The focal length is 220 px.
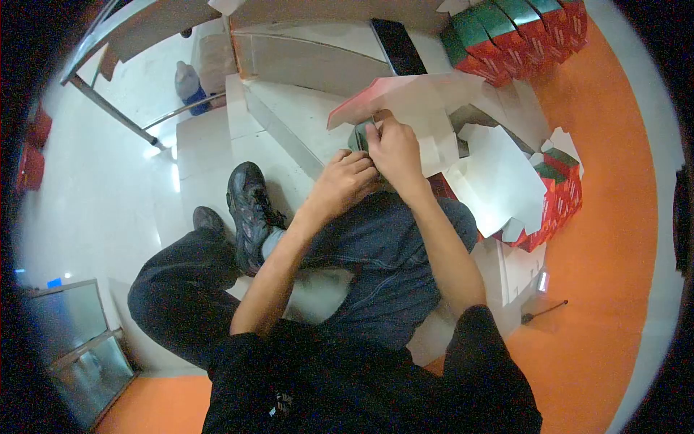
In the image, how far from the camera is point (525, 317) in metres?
0.60

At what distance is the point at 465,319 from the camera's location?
28.7cm

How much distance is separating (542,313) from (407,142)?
0.89 m

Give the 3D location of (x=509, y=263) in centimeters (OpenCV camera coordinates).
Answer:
(50.8, 14.0, 57.6)

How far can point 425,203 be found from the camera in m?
0.29

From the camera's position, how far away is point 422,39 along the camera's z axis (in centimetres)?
36.0

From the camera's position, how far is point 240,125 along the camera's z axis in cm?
52.2

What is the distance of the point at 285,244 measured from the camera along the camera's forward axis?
0.31 m

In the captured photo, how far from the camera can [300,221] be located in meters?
0.33

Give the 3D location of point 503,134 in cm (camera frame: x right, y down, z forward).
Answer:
(31.5, -17.9, 35.8)

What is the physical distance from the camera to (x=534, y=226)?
0.37m

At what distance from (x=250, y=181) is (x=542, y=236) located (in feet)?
2.53

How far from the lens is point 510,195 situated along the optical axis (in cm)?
40.5

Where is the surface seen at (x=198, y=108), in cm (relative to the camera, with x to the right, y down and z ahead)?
(-77.4, -56.3, 80.9)
